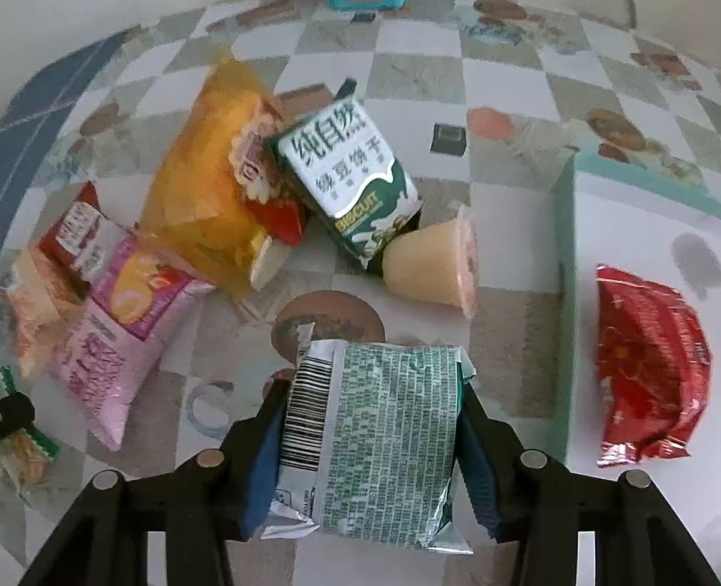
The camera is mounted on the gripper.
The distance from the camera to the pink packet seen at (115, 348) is 0.141 m.
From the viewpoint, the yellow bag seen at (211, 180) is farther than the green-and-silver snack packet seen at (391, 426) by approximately 0.037 m.
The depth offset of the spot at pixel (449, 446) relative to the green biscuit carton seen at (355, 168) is -0.051 m.
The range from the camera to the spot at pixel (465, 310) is 0.142 m.
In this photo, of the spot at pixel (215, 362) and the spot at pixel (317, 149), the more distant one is the spot at pixel (215, 362).
